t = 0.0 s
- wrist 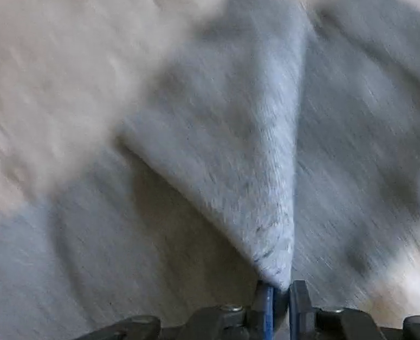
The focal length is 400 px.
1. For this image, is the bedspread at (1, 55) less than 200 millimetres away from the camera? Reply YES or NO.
NO.
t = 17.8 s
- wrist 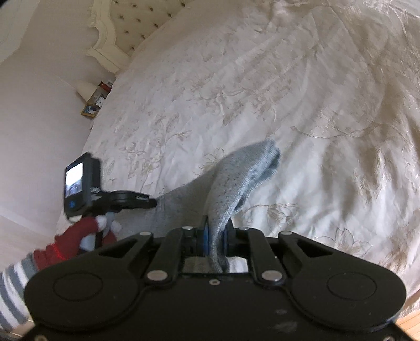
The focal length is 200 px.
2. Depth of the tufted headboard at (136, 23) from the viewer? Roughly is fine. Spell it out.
One thousand two hundred six millimetres.
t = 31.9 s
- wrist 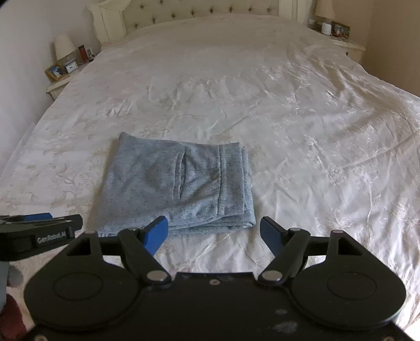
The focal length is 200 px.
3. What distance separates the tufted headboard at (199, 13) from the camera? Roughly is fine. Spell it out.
One thousand sixty-three millimetres.
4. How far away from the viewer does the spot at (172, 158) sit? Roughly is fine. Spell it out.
Three hundred sixty-three millimetres.
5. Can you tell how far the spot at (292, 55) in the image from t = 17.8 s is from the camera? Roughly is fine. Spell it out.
Two hundred eighty-two millimetres.
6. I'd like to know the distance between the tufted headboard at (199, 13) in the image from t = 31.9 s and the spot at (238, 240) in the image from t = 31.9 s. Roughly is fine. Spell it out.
One thousand five hundred thirty millimetres.
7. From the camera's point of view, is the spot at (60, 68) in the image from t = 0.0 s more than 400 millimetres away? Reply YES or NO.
NO.
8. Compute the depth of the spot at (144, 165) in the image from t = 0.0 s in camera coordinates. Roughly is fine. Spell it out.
Two hundred twenty-four millimetres.
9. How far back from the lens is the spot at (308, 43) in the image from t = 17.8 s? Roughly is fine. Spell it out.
Two hundred sixty-seven millimetres.
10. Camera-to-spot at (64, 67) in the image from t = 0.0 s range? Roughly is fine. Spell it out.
Two hundred sixty-nine millimetres.
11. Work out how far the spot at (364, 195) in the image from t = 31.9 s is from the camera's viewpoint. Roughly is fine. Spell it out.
Two hundred seventy-three millimetres.
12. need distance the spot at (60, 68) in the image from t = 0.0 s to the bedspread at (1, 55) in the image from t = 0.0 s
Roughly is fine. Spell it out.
Eighty-four millimetres.
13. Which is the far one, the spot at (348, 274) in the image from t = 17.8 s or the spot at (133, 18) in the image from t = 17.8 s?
The spot at (133, 18) in the image from t = 17.8 s.
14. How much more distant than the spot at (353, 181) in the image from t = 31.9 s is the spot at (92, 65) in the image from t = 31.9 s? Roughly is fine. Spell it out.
Five hundred sixty-nine millimetres.
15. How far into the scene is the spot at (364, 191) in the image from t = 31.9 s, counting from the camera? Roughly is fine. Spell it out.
Two hundred seventy-eight millimetres.
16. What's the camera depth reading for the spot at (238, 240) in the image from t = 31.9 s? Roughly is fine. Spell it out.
Two hundred sixty-five millimetres.
